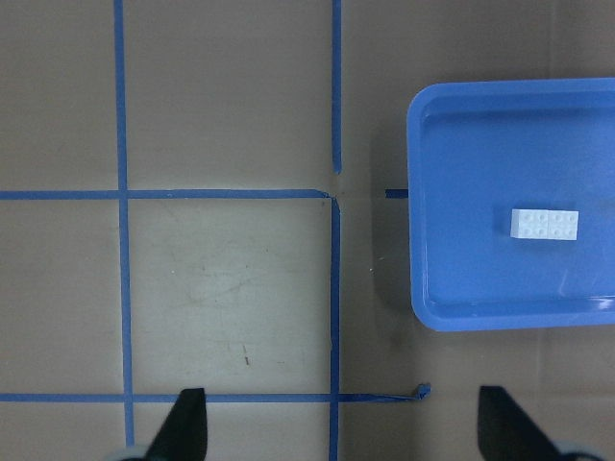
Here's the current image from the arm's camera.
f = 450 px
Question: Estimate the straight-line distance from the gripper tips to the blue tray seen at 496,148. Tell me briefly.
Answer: The distance from the fingertips to the blue tray seen at 496,148 is 42.3 centimeters.

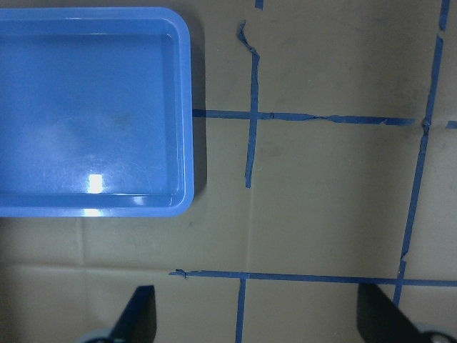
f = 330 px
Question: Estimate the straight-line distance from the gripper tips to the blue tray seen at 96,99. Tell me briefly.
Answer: The distance from the fingertips to the blue tray seen at 96,99 is 38.1 centimeters.

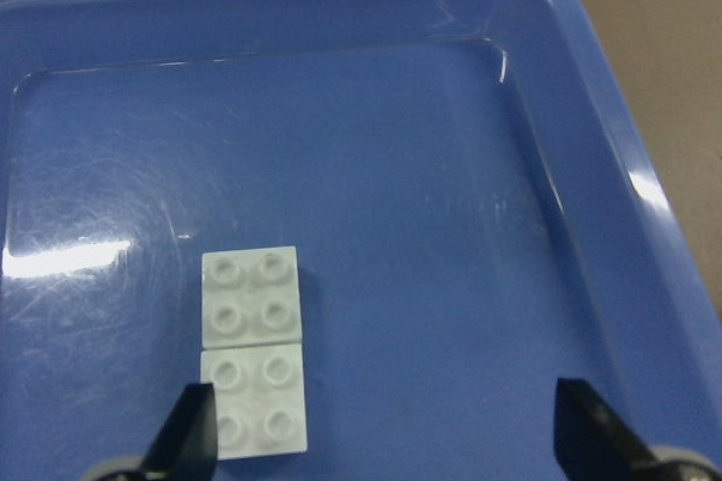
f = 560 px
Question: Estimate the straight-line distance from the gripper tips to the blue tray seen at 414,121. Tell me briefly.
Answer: The distance from the fingertips to the blue tray seen at 414,121 is 12.3 centimeters.

